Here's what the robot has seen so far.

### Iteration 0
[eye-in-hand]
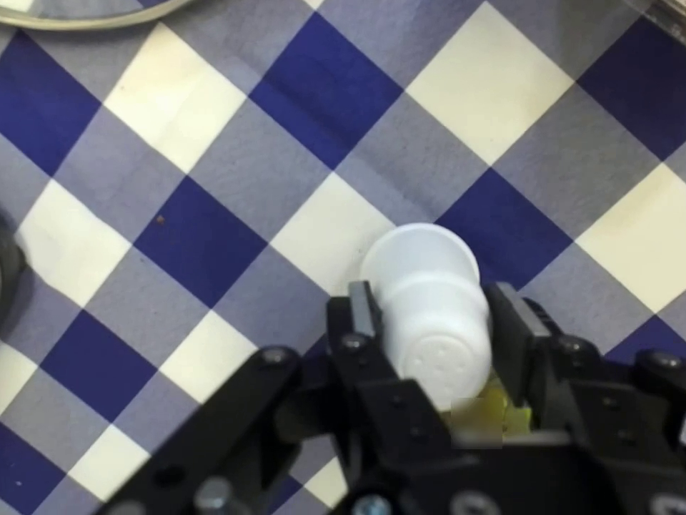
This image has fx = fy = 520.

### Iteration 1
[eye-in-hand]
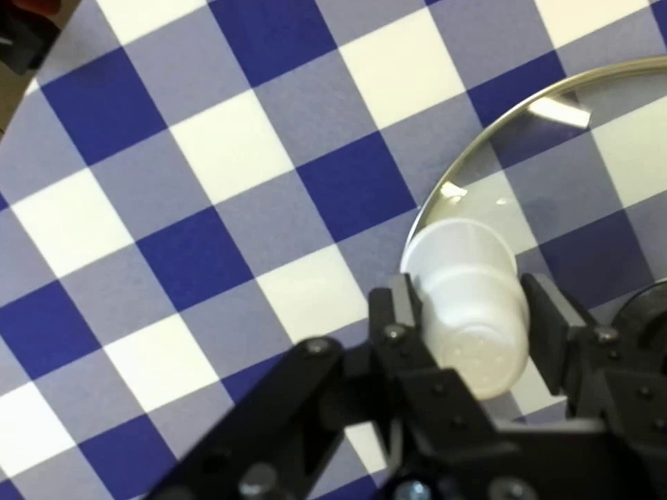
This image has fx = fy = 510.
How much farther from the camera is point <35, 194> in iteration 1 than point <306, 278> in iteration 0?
4.7 cm
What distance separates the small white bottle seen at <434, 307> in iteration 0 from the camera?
14.7 cm
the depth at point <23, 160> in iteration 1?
26.5 cm
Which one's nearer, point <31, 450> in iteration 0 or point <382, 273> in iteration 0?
point <382, 273> in iteration 0
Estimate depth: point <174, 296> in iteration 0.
22.9 cm
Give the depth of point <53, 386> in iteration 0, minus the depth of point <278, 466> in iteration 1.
15.6 cm
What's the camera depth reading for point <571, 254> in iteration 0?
20.6 cm
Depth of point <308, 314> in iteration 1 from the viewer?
26.5 cm
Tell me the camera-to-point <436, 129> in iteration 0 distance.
19.9 cm
